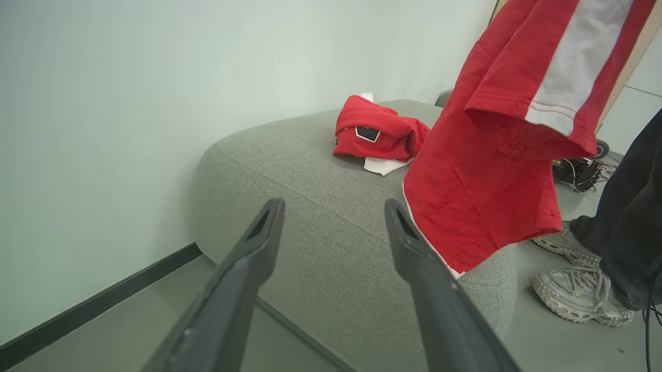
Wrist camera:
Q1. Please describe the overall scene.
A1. A rounded grey upholstered seat stands against a plain pale wall on a grey floor, with a crumpled red and white fabric item resting on it. More red fabric with a white stripe hangs at the upper right, near a person in dark trousers and light-coloured shoes. Two dark gripper fingers extend into the foreground from the bottom of the view.

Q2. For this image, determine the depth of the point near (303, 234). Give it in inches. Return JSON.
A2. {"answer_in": 13.8}

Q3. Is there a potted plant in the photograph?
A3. No, there is no potted plant in view.

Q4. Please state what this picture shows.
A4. The picture shows two dark gripper fingers in front of a grey upholstered seat, with red and white fabric items on and above it and a person's leg and shoes at the right.

